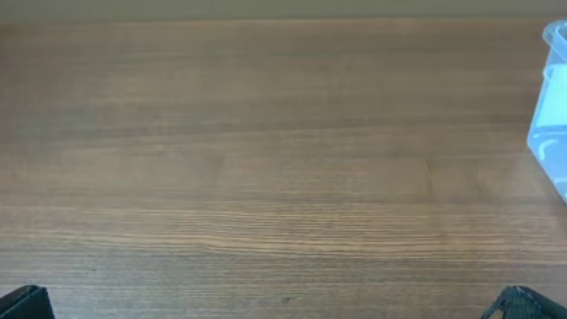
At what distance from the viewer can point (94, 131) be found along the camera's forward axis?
427 mm

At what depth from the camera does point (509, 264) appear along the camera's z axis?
0.978 feet

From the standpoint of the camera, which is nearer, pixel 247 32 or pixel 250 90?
pixel 250 90

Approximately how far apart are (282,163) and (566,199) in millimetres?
209

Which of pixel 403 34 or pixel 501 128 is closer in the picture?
pixel 501 128

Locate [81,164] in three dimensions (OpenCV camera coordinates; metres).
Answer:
(-0.168, 0.004, 0.390)

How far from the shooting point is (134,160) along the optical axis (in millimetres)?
393

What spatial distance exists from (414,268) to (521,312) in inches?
8.54

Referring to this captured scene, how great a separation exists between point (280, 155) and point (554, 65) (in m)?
0.211

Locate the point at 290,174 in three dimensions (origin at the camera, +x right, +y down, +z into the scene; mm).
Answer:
(6, 12, 371)

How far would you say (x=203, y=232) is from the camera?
32.7 cm

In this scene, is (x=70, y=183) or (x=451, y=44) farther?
(x=451, y=44)

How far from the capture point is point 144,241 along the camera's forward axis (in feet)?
1.061

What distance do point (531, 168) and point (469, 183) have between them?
55 millimetres

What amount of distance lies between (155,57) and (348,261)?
349 mm

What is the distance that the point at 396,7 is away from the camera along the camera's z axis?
59.3cm

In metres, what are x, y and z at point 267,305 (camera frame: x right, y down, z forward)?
(-0.009, 0.086, 0.282)

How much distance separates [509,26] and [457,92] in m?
0.175

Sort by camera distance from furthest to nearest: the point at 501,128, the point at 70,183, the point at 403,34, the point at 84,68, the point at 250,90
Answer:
1. the point at 403,34
2. the point at 84,68
3. the point at 250,90
4. the point at 501,128
5. the point at 70,183

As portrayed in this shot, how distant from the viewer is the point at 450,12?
0.592 m

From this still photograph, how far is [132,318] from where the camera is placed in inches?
10.96

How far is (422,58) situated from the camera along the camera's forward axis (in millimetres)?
507

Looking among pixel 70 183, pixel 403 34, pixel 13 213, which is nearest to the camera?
pixel 13 213
